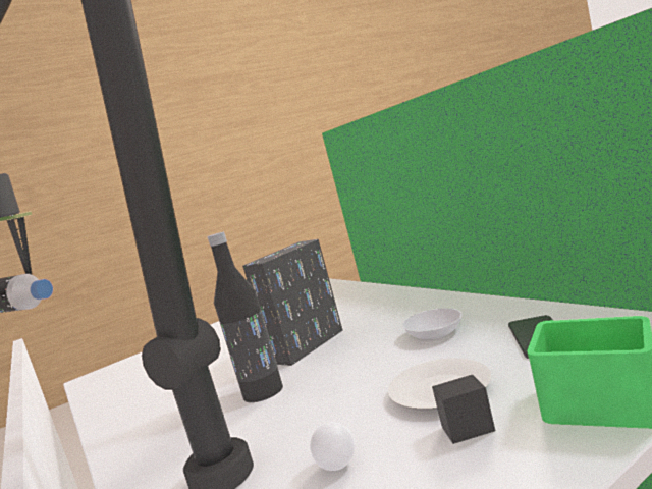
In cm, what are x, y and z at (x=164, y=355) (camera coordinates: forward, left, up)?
(62.1, 19.7, -13.5)

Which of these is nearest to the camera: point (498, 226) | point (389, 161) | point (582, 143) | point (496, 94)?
point (582, 143)

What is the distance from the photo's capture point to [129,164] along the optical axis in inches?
22.95

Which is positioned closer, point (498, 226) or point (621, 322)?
point (621, 322)

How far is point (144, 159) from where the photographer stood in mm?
584

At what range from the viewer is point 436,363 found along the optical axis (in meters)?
0.827

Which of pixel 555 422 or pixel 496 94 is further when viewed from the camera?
pixel 496 94

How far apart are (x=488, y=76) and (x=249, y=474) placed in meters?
0.930

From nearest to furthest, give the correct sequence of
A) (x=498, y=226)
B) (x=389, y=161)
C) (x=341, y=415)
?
(x=341, y=415), (x=498, y=226), (x=389, y=161)

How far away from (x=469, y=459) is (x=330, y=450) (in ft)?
0.529

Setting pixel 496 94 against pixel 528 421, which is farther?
pixel 496 94

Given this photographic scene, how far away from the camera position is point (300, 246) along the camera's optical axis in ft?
3.553

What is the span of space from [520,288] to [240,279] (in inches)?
27.72

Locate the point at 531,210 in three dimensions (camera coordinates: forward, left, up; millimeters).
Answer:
(1133, -457, 76)

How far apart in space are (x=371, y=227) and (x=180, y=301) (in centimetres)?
109.2

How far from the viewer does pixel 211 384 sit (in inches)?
26.09

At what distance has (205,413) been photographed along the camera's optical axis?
64.9 centimetres

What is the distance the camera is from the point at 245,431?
31.49 inches

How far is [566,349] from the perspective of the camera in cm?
67.7

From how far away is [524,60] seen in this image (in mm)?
1039

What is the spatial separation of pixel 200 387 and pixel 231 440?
99mm

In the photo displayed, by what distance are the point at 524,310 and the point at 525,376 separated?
0.897ft

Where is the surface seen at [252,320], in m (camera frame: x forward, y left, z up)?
(0.880, 0.128, -0.131)
